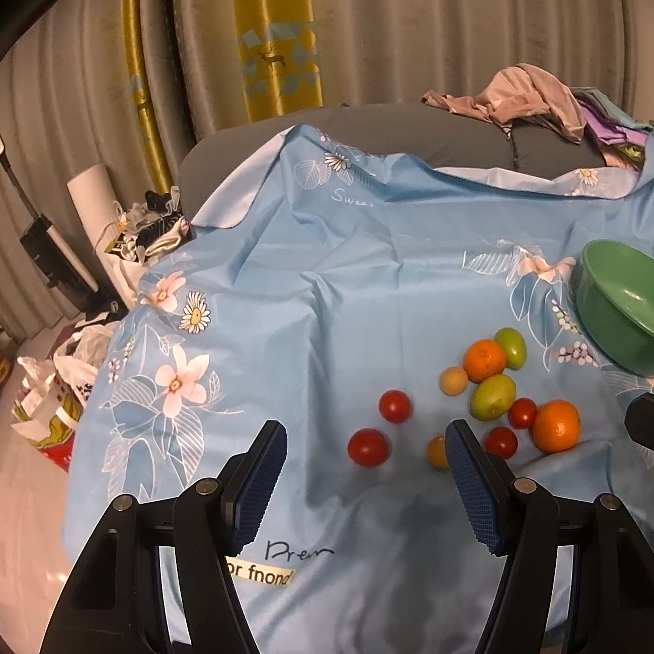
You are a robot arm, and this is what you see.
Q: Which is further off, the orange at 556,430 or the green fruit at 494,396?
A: green fruit
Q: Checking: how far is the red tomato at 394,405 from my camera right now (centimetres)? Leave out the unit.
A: 25.5
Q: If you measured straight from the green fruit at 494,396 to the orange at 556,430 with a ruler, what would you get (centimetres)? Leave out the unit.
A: 6.1
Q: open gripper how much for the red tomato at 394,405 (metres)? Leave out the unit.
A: 0.028
